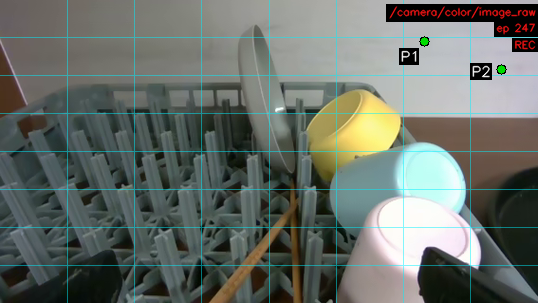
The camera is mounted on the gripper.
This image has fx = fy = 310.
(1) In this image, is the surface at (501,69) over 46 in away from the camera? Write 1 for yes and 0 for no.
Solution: 0
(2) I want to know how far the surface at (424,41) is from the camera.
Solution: About 21 in from the camera.
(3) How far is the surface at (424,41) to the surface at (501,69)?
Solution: roughly 6 in
